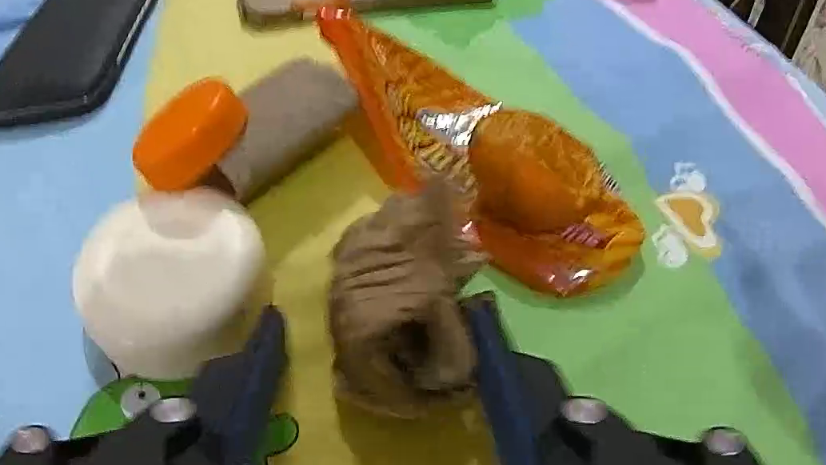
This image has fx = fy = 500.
crumpled brown paper wad (x, y) - (405, 304)
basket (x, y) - not in this picture
worktop visible - YES
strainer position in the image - not in this picture
